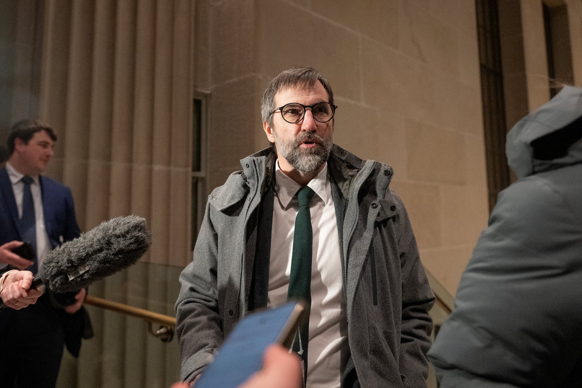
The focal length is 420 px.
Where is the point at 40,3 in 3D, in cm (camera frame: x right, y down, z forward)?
(-135, -103, 224)

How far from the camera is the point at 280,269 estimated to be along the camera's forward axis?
159cm

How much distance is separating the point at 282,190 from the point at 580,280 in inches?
47.1

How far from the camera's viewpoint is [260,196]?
1.59m

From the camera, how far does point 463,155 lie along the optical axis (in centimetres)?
495

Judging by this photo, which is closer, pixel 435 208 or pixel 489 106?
pixel 435 208

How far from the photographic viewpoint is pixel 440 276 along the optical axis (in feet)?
14.1

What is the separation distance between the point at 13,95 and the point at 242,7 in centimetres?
157

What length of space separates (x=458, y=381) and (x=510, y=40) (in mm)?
6505

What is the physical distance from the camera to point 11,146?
1.98m

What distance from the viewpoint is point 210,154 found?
307 cm

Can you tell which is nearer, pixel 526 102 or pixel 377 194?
pixel 377 194

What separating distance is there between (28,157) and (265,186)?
125cm

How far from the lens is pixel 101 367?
237cm

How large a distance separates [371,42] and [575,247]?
3.55 m

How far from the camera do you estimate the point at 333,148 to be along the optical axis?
1842mm

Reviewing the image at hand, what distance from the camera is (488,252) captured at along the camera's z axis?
715 mm

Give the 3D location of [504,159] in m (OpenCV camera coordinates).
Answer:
(3.07, -0.50, 5.98)

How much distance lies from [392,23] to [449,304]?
2713 mm

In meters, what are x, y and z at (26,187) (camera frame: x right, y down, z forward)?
(-1.28, -0.03, 2.01)

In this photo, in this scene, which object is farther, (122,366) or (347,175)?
(122,366)

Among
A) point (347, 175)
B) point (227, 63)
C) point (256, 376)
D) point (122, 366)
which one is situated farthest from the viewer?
point (227, 63)

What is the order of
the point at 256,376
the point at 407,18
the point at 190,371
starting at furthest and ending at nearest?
1. the point at 407,18
2. the point at 190,371
3. the point at 256,376
